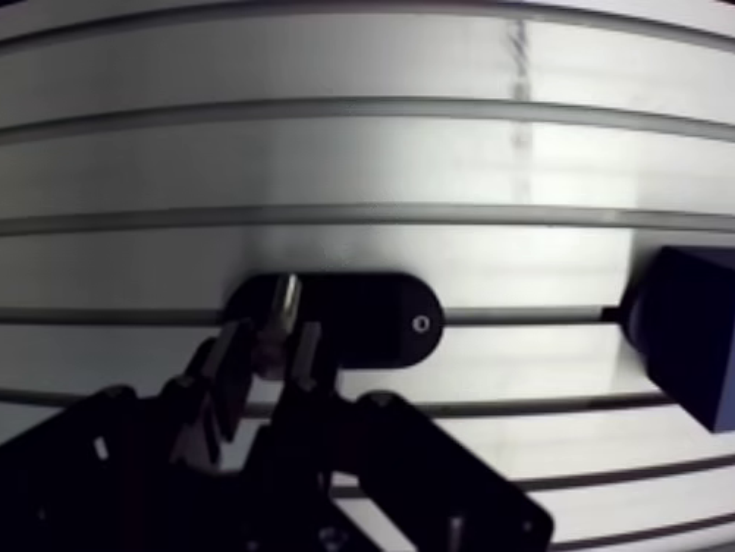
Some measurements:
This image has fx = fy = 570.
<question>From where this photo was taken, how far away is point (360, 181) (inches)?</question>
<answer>10.1 in</answer>
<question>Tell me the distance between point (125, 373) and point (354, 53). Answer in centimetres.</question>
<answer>19.9 cm</answer>
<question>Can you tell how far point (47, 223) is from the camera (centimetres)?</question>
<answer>26.6 cm</answer>
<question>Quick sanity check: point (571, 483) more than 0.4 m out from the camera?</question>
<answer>no</answer>
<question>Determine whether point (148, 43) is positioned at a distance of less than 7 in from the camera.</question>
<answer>no</answer>
